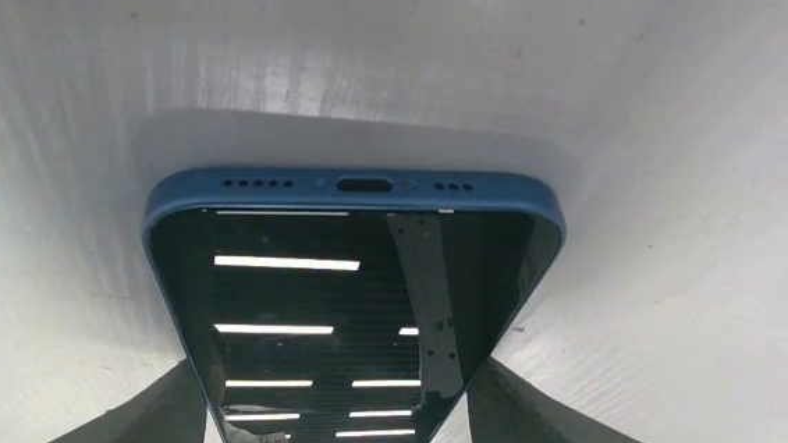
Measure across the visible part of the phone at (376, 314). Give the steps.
True size ≈ 6.8 cm
Edges: (171, 314), (515, 314)
Size in pixels = 515 - 171 = 344 px
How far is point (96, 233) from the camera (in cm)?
9.8
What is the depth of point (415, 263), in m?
0.09
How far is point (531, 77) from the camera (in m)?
0.07
